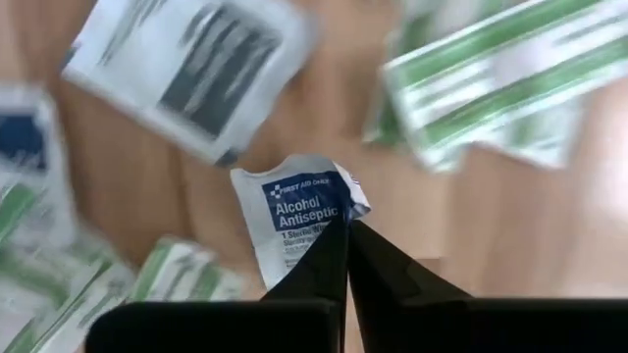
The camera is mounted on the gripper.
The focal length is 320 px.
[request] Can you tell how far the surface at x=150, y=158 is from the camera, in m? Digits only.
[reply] 0.102
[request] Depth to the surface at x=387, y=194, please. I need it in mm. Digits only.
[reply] 110
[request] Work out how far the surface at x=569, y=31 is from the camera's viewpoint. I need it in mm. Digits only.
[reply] 100
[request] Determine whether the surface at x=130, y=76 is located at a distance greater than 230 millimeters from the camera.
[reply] No.
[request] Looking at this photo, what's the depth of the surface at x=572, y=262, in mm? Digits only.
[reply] 121
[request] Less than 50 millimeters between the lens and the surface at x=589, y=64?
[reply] No.
